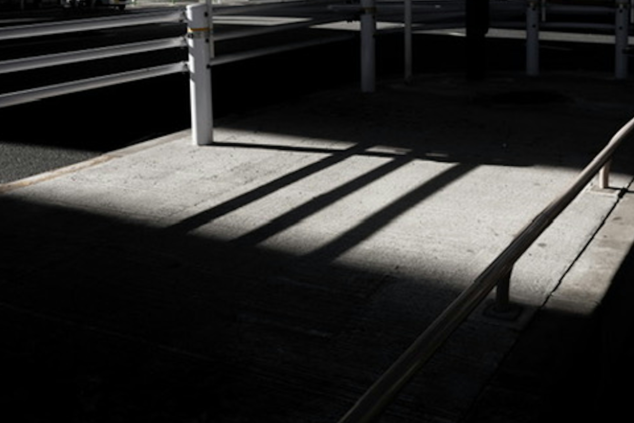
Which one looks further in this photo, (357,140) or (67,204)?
(357,140)

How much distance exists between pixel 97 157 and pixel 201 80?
1134 mm

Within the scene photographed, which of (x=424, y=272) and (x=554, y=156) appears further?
(x=554, y=156)

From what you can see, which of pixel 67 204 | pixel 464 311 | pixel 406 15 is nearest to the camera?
pixel 464 311

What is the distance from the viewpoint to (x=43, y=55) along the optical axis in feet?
54.7

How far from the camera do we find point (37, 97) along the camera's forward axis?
8069mm

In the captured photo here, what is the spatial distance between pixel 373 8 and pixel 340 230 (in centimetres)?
592

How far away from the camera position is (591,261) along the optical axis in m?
5.73

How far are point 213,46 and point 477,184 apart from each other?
324cm

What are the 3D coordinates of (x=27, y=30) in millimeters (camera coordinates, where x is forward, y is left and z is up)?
(8145, 2252, 1407)

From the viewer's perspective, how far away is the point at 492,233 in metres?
6.40

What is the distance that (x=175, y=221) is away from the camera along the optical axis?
6654 mm

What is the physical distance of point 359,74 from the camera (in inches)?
574

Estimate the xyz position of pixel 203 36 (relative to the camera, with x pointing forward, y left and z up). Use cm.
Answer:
(909, 99, 152)

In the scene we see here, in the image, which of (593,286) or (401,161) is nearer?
(593,286)

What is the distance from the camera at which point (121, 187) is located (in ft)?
24.9

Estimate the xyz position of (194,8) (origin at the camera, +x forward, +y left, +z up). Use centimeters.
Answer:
(900, 106, 175)

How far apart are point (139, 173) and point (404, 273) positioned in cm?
308

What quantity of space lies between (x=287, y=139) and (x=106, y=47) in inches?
86.1

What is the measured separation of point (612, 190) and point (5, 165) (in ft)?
15.5

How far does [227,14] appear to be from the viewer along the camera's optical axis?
401 inches

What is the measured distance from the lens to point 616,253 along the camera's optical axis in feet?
19.2

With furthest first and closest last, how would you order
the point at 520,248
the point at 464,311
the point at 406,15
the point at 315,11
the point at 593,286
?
the point at 315,11 → the point at 406,15 → the point at 593,286 → the point at 520,248 → the point at 464,311
